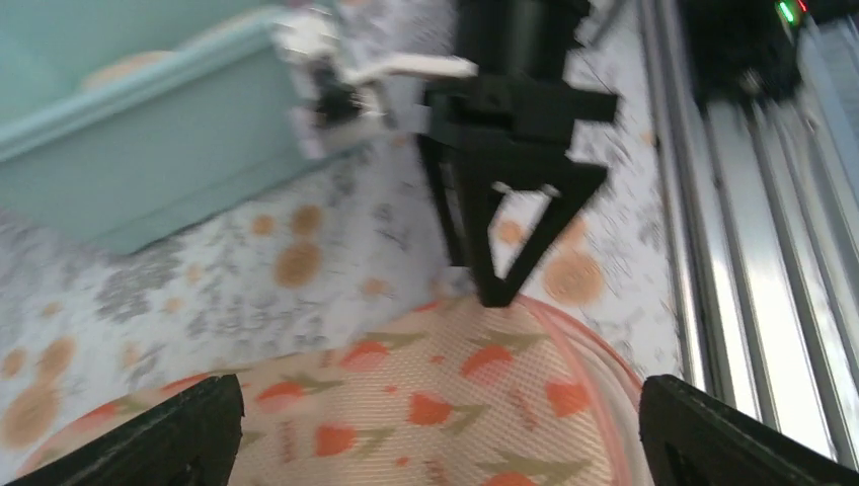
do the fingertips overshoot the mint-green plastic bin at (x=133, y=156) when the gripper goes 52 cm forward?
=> yes
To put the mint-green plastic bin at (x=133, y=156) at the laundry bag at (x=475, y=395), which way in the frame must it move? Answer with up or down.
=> down
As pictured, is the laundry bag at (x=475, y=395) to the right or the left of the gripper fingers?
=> right
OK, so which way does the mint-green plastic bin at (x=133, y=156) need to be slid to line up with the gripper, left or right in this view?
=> right
